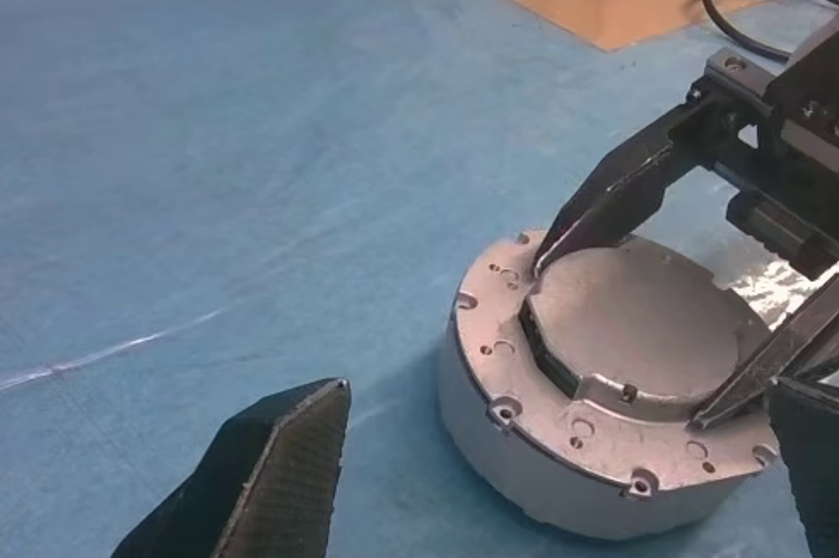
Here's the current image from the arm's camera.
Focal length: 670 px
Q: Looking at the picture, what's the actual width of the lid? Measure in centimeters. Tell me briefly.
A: roughly 5.5cm
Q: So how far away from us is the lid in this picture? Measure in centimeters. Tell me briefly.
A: 17.8cm, roughly.
